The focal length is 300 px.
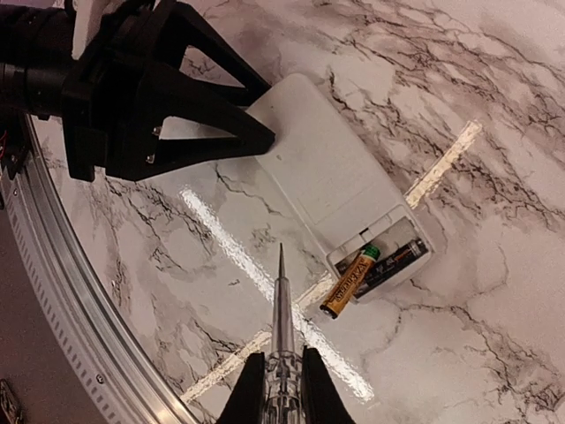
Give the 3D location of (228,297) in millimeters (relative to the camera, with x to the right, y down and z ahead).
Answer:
(-31, 57, 193)

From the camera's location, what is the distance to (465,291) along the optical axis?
14.3 centimetres

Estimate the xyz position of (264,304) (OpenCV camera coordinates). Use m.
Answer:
(-0.007, 0.059, 0.184)

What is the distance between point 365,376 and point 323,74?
0.188 metres

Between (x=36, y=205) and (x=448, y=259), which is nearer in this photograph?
(x=448, y=259)

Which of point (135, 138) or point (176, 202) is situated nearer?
point (135, 138)

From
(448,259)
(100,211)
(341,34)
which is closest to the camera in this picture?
(448,259)

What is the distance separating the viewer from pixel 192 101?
118mm

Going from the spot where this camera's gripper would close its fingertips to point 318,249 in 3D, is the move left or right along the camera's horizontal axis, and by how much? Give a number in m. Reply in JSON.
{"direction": "right", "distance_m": 0.022}

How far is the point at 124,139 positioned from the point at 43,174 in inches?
10.59

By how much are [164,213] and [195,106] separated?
11.4 cm

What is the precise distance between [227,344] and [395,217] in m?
0.136

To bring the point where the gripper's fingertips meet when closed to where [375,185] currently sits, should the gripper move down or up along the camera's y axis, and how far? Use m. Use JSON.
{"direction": "up", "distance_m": 0.064}

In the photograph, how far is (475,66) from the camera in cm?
14.5

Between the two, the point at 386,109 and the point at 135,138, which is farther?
the point at 386,109

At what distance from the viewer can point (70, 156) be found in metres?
0.116

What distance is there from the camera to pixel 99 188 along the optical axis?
0.801 ft

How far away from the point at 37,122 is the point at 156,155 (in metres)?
0.313

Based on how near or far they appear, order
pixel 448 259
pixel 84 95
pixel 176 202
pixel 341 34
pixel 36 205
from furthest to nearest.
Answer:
pixel 36 205, pixel 176 202, pixel 341 34, pixel 448 259, pixel 84 95

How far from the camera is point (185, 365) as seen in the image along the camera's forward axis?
0.667 feet

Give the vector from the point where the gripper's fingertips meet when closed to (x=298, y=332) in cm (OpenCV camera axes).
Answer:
(1.2, 2.4, 8.2)

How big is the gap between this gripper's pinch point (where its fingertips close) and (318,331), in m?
0.084

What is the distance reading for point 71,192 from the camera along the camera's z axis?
262 millimetres

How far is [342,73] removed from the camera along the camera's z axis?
0.174 m

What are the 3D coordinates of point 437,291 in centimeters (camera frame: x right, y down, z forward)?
(9.0, 4.6, 14.9)

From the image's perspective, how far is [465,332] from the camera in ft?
0.463

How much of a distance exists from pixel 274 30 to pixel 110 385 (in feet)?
1.122
